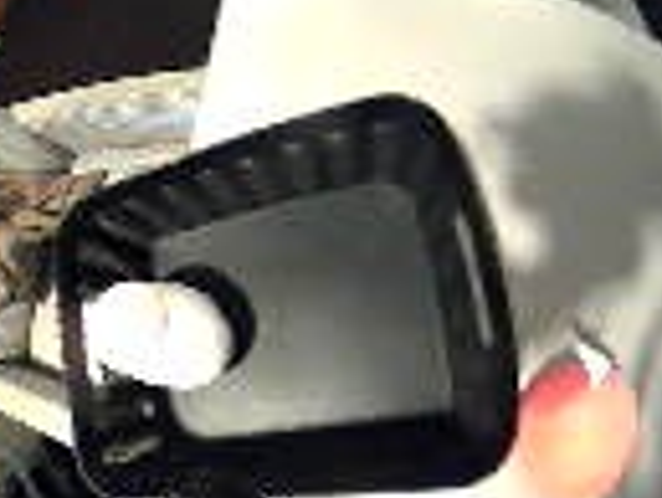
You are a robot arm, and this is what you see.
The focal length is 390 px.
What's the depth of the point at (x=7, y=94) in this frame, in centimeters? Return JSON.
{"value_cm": 169.9}
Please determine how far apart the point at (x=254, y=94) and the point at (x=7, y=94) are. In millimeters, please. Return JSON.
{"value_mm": 2144}
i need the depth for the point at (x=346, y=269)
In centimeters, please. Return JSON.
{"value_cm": 41.8}
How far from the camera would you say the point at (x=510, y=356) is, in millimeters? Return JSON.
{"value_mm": 266}
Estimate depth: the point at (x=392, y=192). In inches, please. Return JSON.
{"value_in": 17.3}
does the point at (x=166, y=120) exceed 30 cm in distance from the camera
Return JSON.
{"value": true}
